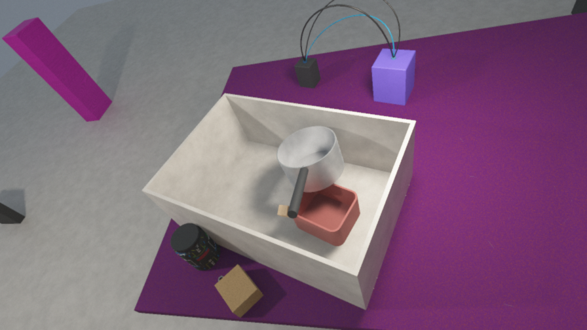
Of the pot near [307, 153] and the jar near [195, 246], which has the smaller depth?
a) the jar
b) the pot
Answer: a
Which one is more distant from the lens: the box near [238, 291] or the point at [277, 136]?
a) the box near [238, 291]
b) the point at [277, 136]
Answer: b
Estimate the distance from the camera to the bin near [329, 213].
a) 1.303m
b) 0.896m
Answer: b
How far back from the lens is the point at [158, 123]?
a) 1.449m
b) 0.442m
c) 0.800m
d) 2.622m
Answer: d
